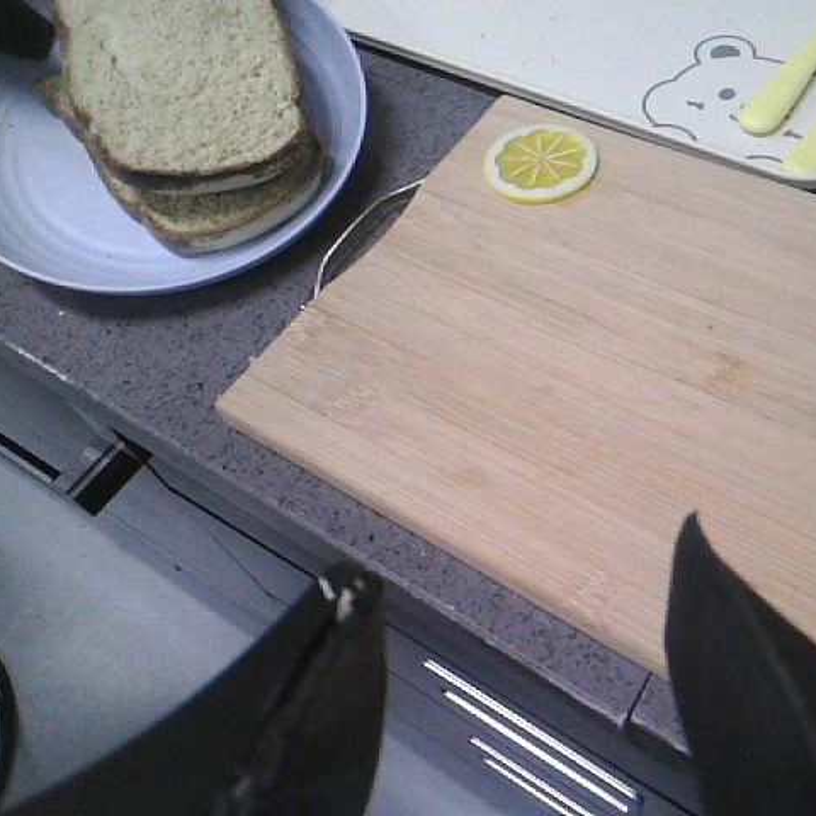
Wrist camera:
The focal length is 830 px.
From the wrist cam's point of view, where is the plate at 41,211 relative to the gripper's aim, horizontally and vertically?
Left: 0.253 metres and up: 0.001 metres.
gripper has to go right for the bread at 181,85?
No.
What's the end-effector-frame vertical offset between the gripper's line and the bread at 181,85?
Up: 0.064 metres.
